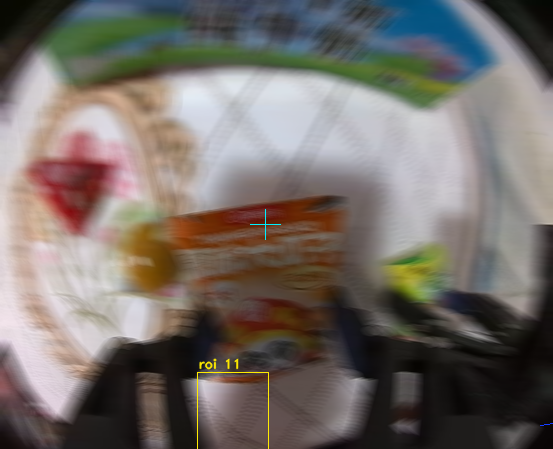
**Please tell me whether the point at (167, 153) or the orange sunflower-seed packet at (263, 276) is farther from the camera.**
point at (167, 153)

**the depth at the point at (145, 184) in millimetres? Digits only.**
109

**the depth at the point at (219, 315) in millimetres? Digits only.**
89

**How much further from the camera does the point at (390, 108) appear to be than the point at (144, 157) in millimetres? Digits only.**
31

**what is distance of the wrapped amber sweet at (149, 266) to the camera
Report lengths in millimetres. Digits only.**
110

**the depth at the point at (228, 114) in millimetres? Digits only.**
115

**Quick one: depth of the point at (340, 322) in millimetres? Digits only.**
91

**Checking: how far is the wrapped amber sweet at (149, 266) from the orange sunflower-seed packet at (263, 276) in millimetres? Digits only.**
75

